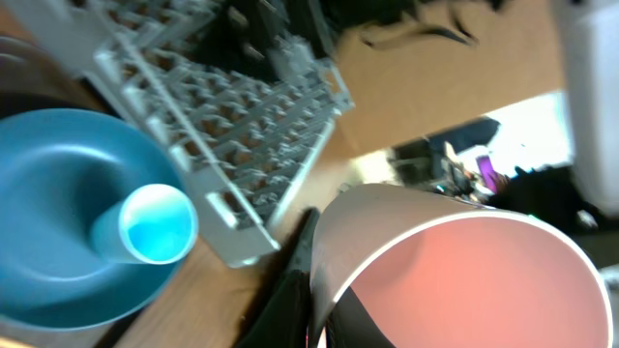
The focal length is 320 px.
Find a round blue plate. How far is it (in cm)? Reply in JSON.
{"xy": [78, 159], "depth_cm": 32.4}
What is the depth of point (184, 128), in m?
0.347
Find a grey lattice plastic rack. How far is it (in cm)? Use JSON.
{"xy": [242, 130], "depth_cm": 54.1}
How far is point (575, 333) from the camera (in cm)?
8.9
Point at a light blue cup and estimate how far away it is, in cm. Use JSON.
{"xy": [145, 231], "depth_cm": 34.1}
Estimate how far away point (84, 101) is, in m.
0.344
